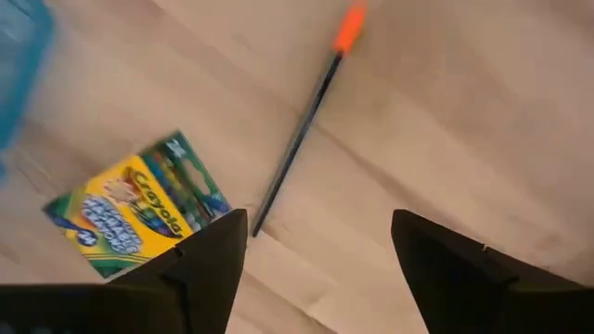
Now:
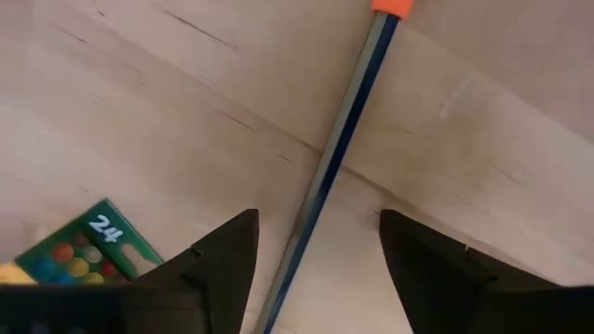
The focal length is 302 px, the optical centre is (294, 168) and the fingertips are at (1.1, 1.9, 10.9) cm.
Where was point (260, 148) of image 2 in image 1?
[271, 114]
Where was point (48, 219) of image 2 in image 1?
[140, 139]
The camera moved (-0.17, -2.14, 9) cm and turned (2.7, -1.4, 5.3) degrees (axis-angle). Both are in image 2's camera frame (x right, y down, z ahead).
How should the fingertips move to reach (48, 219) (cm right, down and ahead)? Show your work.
Match in image 1: (140, 139)
Lens distortion: small
Without the rotation = (140, 139) rotated by (-2.7, 1.4, -5.3) degrees = (148, 167)
Disparity in x = 148 - 48 = 100 px
Pixels from centre = 148 - 294 = -146 px
Depth = (focal length × move right - pixels from centre × move ahead) / disparity = (302 × (-0.17) - (-146) × 9) / 100 = (-51.34 - (-1314)) / 100 = 1262.66 / 100 = 12.6 cm
Right of the camera ≈ -10.4 cm
Down from the camera ≈ 2.2 cm
Offset = (right, down, depth) - fingertips = (-10.4, 2.2, 12.6) - (1.1, 1.9, 10.9) = (-11.5, 0.3, 1.7) cm
Would the fingertips close on that exact spot? no
